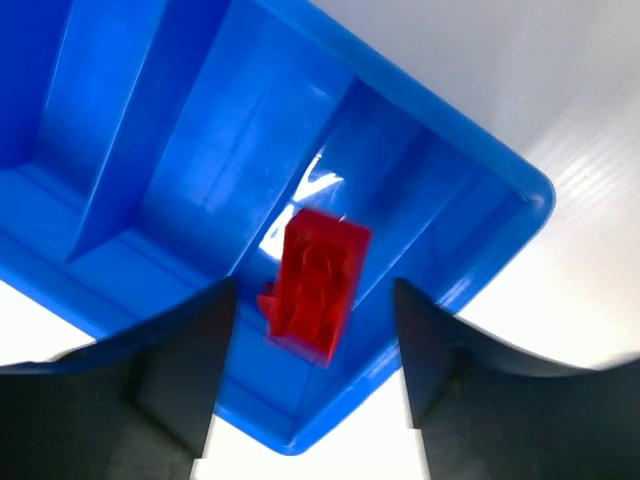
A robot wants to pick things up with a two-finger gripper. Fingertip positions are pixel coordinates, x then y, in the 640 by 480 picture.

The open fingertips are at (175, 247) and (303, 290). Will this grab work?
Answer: No

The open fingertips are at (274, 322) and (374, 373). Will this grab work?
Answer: No

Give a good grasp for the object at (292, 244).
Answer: [[269, 251], [380, 282]]

